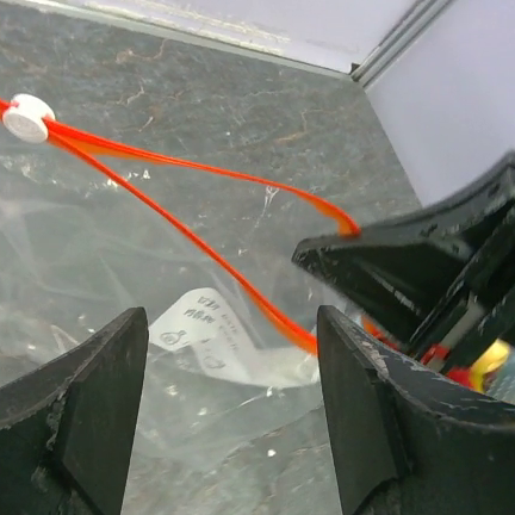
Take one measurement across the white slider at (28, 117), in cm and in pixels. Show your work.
True span ≈ 1.4 cm
Opposite edges: (8, 108), (45, 126)
Apparent span = √((45 - 8)² + (126 - 108)²) = 41 px
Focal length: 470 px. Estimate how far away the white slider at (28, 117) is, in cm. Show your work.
Depth = focal length × true span / apparent span = 470 × 1.4 / 41 = 16.0 cm
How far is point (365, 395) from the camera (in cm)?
9.3
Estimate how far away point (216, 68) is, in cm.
67.4
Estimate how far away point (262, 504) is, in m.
0.421
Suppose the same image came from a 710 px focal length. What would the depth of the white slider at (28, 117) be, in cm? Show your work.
Depth = focal length × true span / apparent span = 710 × 1.4 / 41 = 24.2 cm
